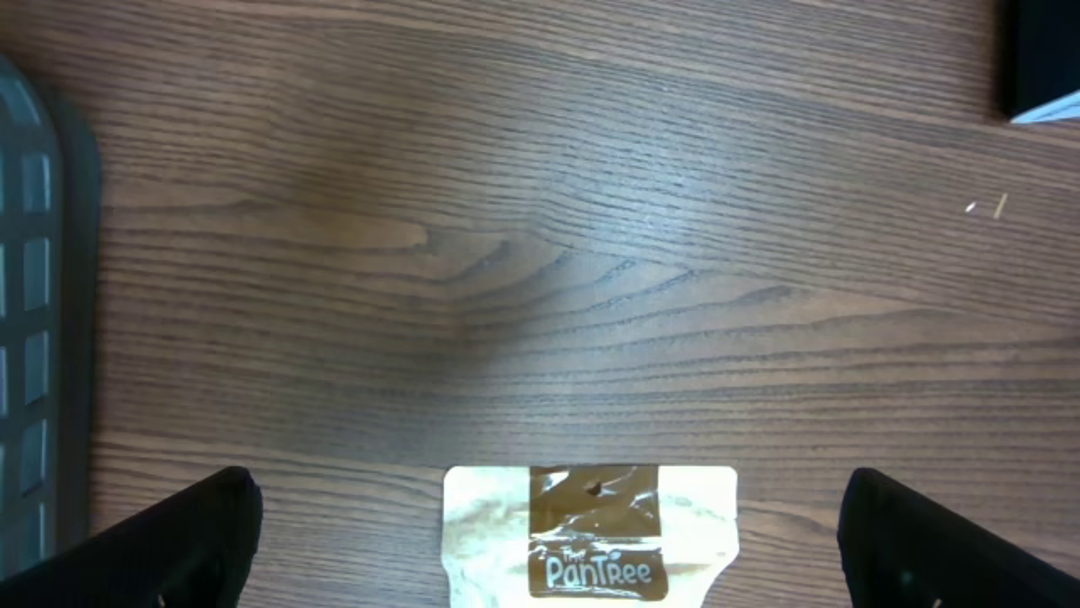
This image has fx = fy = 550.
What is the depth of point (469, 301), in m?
0.270
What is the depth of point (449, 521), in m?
0.281
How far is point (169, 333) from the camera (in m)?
0.261
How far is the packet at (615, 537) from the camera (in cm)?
29.4
